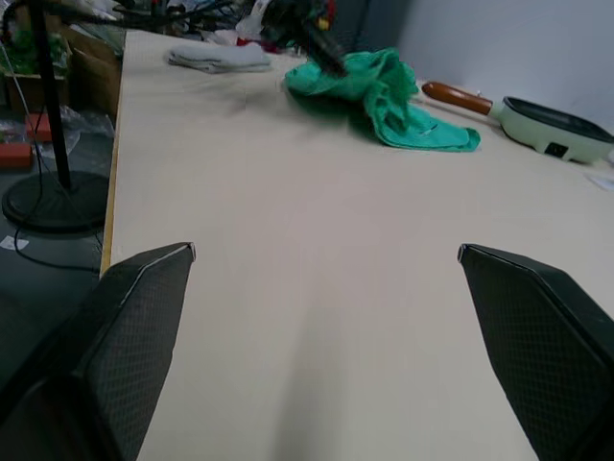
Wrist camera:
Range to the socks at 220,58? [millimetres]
539 millimetres.
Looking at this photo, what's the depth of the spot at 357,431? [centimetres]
15.0 centimetres from the camera.
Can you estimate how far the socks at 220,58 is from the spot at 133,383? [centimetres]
Roughly 55.3 centimetres.
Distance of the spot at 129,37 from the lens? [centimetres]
I'd estimate 59.8 centimetres.
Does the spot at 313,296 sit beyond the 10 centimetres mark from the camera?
yes
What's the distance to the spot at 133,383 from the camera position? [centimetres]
The depth is 6.5 centimetres.
